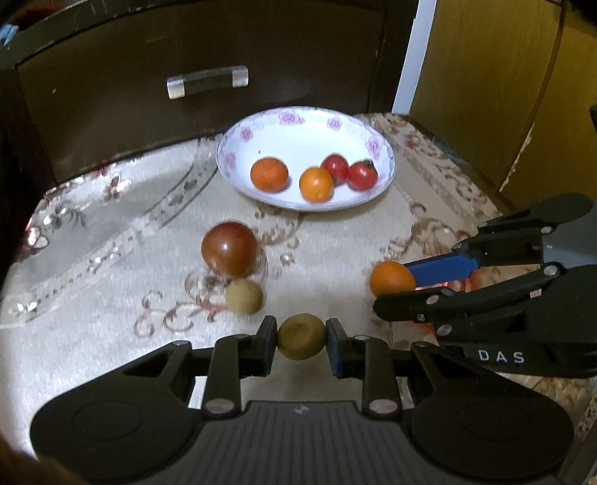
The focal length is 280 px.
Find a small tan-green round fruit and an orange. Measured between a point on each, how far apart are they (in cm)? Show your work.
Small tan-green round fruit: pixel (300, 337), depth ≈ 13.8 cm
Orange: pixel (392, 278), depth ≈ 17.1 cm
Difference across the image ≈ 6.5 cm
Depth difference = 17.1 − 13.8 = 3.3 cm
Distance = √(difference across the image² + depth difference²) = √(6.5² + 3.3²) = 7.3 cm
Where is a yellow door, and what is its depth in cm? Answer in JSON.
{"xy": [485, 93], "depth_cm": 54.7}
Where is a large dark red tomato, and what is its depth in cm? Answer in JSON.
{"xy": [228, 247], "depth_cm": 19.0}
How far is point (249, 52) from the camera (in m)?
0.25
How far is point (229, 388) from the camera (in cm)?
6.8
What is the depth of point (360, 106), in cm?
35.7
